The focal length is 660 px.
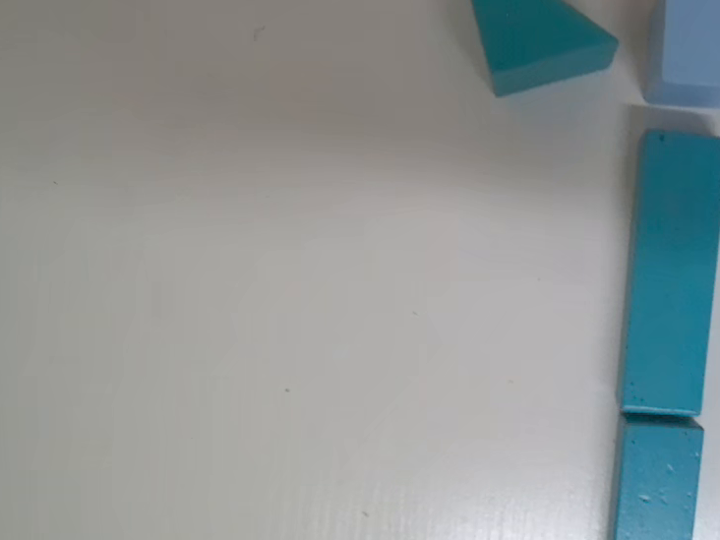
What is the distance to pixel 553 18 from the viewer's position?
20.0cm

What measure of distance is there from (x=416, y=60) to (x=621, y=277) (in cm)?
9.8

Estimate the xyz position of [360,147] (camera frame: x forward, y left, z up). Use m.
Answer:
(0.243, -0.003, 0.038)

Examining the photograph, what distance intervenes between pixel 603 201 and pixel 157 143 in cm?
15.0

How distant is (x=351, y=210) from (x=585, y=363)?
3.76 inches

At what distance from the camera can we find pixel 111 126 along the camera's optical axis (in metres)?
0.263

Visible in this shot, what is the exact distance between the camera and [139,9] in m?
0.260

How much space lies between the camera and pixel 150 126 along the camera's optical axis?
10.22 inches

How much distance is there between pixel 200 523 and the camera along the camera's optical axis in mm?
259

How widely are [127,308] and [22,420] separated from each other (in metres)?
0.052

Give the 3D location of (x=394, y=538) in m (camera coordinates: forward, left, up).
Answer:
(0.243, -0.013, -0.092)

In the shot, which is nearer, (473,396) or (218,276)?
(473,396)

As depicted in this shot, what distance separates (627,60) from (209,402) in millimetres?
184

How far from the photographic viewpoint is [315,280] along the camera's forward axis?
24.8cm

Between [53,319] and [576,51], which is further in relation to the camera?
[53,319]

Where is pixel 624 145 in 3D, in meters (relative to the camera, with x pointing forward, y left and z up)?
(0.222, -0.091, 0.042)

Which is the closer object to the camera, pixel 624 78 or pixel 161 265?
pixel 624 78

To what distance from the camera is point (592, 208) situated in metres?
0.225

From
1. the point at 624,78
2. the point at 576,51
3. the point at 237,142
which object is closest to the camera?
the point at 576,51

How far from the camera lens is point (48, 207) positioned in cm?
26.8

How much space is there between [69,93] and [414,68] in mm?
111

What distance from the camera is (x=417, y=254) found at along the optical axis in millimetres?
239

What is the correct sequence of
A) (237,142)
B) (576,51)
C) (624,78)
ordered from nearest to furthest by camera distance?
(576,51), (624,78), (237,142)
